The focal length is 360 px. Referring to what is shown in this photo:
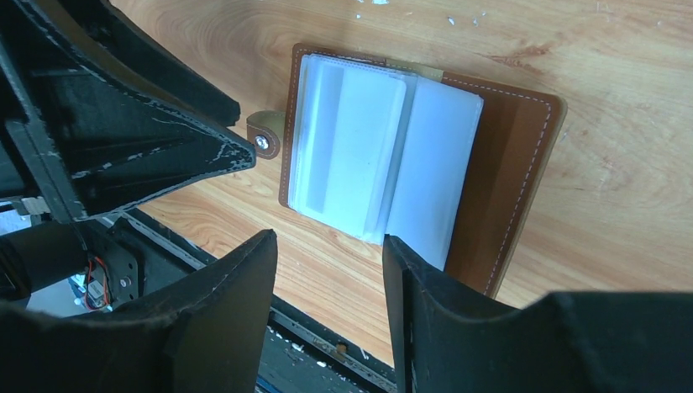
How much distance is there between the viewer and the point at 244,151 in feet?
0.583

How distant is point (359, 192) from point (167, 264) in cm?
23.0

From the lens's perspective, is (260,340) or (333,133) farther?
(333,133)

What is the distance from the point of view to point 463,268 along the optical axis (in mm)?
192

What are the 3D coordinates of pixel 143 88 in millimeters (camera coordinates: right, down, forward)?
(-77, -41, 135)

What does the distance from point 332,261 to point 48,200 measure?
155 millimetres

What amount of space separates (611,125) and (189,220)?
291mm

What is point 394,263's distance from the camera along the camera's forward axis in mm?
109

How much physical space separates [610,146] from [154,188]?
0.663ft

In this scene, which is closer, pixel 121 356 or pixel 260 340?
pixel 121 356

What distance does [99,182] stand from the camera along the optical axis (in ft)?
0.499

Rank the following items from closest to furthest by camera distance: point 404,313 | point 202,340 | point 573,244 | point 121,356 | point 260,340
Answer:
point 121,356 → point 202,340 → point 404,313 → point 260,340 → point 573,244

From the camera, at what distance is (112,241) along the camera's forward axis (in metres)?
0.357

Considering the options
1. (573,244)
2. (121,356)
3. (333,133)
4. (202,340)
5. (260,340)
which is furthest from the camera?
(333,133)

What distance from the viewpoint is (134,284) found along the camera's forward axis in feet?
1.177

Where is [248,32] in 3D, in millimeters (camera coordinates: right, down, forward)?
(-61, -102, 222)

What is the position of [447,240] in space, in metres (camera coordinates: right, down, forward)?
(0.051, 0.022, 0.183)

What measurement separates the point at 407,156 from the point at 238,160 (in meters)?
0.085

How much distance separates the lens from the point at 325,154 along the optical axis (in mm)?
207

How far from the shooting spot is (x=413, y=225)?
0.619 feet

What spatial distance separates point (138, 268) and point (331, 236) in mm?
229

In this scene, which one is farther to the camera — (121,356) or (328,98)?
(328,98)

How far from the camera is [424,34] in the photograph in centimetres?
17.6
